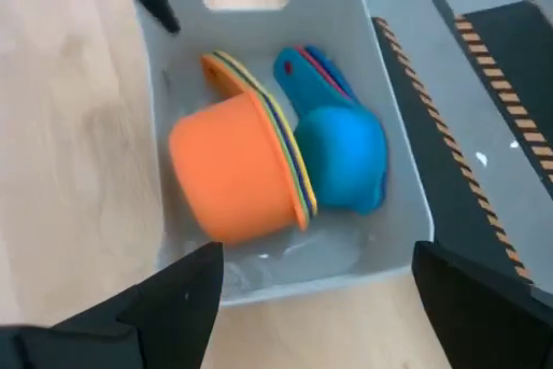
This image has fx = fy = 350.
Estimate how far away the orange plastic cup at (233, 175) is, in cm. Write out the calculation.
True size: about 7.8 cm
Endpoints: (209, 106), (255, 237)
Size in the image = sqrt((255 - 209)^2 + (237 - 106)^2) = 139 px
Depth = focal length * true size / size in the image = 350 * 7.8 / 139 = 19.6 cm
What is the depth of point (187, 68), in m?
0.269
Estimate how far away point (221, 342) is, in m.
0.219
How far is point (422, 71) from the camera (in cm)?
136.8
